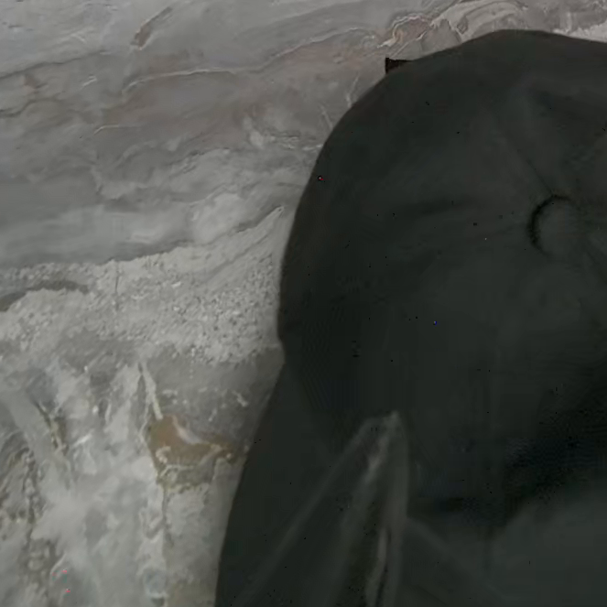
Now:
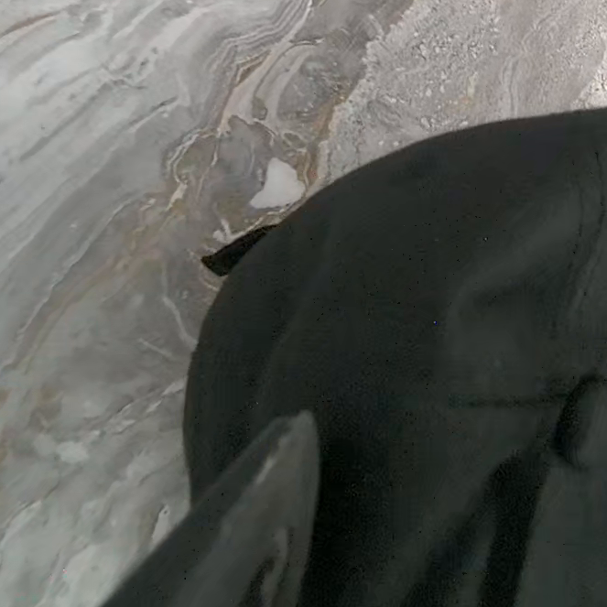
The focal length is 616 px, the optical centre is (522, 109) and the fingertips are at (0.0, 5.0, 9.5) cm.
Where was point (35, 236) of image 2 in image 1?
[306, 13]
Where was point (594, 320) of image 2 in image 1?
[590, 182]
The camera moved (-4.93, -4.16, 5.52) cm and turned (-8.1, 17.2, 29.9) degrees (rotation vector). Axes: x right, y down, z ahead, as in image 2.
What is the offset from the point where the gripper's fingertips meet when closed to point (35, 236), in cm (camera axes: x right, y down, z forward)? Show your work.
Same point in image 1: (306, 13)
Lens distortion: small, but non-square pixels can throw off triangulation
Depth by eye ~ 21.2 cm
Right of the camera ~ -16.8 cm
Down from the camera ~ 4.1 cm
From the fingertips = (right, down, depth) - fingertips = (-16.8, 4.1, 21.2) - (0.0, 5.0, 9.5) = (-16.8, -0.9, 11.7) cm
Between the fingers? no
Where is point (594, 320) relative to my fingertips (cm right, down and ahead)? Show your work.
Same point in image 1: (590, 182)
Lens distortion: small
With the camera's turn undone = (590, 182) rotated by (8.1, -17.2, -29.9) degrees = (417, 102)
Disparity in y = 102 - 320 = -218 px
Pixels from centre = 102 - 109 = -7 px
Depth = (focal length * move down - pixels from centre * move ahead) / disparity = (616 * (-4.16) - (-7) * 5.52) / (-218) = (-2562.56 - (-38.64)) / (-218) = -2523.92 / (-218) = 11.6 cm
Right of the camera ~ 1.4 cm
Down from the camera ~ 3.7 cm
From the fingertips = (right, down, depth) - fingertips = (1.4, 3.7, 11.6) - (0.0, 5.0, 9.5) = (1.4, -1.3, 2.1) cm
Between the fingers? no
